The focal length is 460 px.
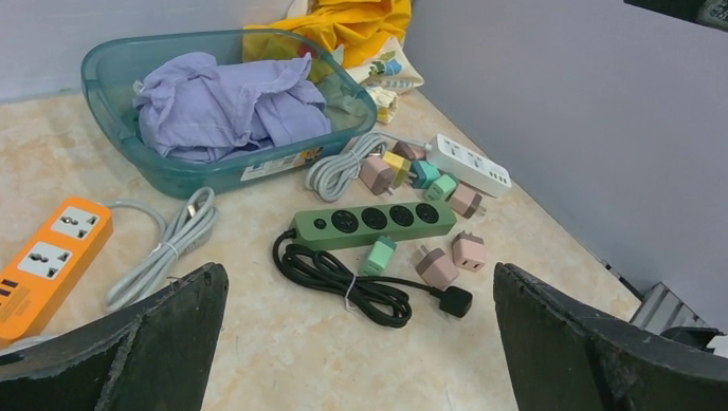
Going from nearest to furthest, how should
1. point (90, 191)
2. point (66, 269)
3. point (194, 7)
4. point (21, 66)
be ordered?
1. point (66, 269)
2. point (90, 191)
3. point (21, 66)
4. point (194, 7)

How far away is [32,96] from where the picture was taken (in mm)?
594

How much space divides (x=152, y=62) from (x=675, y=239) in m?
0.863

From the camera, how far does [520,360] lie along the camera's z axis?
0.408ft

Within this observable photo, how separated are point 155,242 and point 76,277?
86 mm

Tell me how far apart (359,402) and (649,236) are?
0.614 meters

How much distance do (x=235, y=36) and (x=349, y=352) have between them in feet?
1.659

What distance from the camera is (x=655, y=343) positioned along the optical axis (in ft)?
0.282

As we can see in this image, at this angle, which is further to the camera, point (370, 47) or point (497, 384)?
point (370, 47)

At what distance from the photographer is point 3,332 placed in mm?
371

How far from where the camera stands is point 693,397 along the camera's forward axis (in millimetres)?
61

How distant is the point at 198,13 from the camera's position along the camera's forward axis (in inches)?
27.41

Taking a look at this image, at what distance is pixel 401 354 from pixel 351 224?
6.81 inches

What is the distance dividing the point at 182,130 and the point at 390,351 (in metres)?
0.364

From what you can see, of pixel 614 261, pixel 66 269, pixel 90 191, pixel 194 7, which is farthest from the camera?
pixel 614 261

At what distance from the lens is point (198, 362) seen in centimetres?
12.2

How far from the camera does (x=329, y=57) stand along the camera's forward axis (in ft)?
2.437

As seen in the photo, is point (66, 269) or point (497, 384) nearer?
point (66, 269)

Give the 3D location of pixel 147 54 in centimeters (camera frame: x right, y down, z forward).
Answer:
(-28.9, -20.2, 60.6)

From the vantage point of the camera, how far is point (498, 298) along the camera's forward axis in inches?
5.65

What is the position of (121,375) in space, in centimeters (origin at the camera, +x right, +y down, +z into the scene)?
(-4.5, 3.1, 8.2)

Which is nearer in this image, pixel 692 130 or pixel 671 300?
pixel 692 130

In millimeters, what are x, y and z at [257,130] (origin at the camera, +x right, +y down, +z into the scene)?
(-143, -100, 612)
